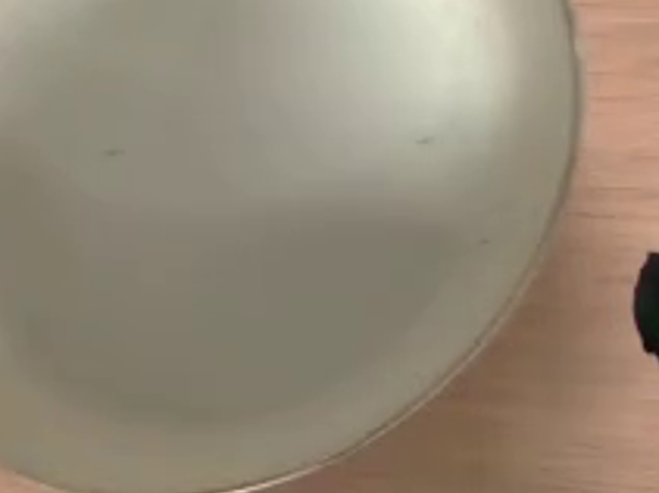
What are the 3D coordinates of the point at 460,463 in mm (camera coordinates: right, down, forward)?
(20, 34, 164)

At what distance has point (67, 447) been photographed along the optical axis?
0.557 feet

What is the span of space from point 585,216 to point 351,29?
2.16 inches

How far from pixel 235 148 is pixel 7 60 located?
53 millimetres

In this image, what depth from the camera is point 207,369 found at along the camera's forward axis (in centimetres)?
17.5

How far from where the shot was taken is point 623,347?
0.166 m

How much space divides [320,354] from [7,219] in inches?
2.59

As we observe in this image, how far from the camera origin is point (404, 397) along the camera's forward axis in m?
0.166

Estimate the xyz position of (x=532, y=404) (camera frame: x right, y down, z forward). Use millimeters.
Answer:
(31, 25, 165)

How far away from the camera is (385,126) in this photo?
186mm

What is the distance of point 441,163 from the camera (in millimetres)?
182

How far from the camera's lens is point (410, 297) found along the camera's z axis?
173mm

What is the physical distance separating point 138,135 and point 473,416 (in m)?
0.080

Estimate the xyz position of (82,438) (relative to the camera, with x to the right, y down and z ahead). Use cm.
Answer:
(-4.2, 3.3, 17.1)

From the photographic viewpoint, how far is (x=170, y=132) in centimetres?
19.2

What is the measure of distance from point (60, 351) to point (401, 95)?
0.248 ft

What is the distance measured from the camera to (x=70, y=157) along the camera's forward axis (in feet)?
0.632
